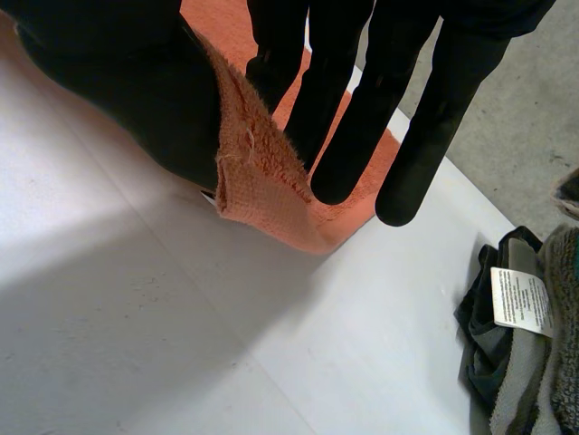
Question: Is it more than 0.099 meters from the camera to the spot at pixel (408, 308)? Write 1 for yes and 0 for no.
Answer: 1

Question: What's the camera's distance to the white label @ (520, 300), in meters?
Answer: The estimated depth of the white label @ (520, 300) from the camera is 0.228 meters.

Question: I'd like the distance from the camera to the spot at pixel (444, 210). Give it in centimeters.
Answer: The spot at pixel (444, 210) sits 40.4 centimeters from the camera.

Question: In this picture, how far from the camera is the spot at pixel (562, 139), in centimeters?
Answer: The spot at pixel (562, 139) is at a depth of 50.6 centimeters.

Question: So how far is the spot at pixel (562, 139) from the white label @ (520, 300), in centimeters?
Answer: The segment joining the spot at pixel (562, 139) and the white label @ (520, 300) has a length of 40.4 centimeters.

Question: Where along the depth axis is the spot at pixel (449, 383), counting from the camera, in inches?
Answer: The z-distance from the camera to the spot at pixel (449, 383) is 8.5 inches.

